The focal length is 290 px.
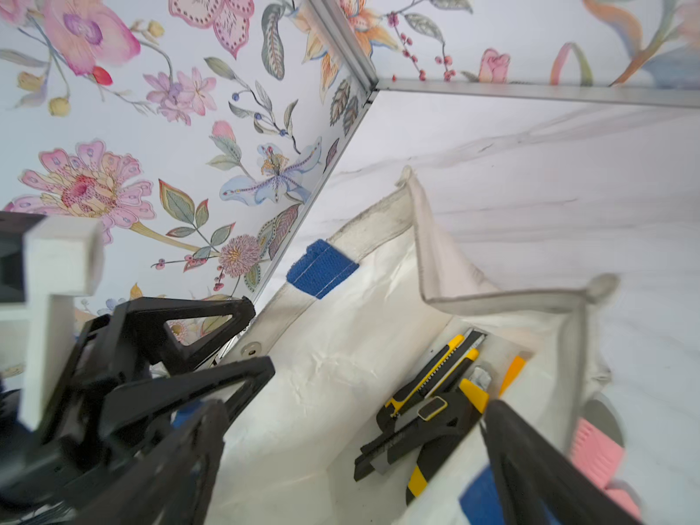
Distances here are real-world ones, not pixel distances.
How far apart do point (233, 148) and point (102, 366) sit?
44.2 centimetres

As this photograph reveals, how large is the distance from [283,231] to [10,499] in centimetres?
54.7

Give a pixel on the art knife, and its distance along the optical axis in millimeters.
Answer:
[425, 422], 287 millimeters

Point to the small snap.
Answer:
(252, 349)

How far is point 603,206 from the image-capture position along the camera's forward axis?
0.31 meters

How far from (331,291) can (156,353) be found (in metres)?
0.13

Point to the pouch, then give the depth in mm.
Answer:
(352, 318), 255 mm

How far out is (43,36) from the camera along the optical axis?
0.33 m

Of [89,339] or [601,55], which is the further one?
[601,55]

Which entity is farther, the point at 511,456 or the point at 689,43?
the point at 689,43

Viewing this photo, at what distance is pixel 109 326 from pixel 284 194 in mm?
469

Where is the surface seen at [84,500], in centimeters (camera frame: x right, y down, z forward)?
(-12.1, 10.2, 13.9)

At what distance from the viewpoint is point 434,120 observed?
18.84 inches

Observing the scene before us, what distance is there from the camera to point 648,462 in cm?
24.3

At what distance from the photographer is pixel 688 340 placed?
0.25m

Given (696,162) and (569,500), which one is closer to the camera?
(569,500)

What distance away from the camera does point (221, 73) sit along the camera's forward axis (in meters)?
0.46

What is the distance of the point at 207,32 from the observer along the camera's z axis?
1.393 feet

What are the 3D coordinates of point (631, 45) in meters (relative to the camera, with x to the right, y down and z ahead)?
(0.318, -0.228, 0.320)

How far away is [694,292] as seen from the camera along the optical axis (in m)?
0.26
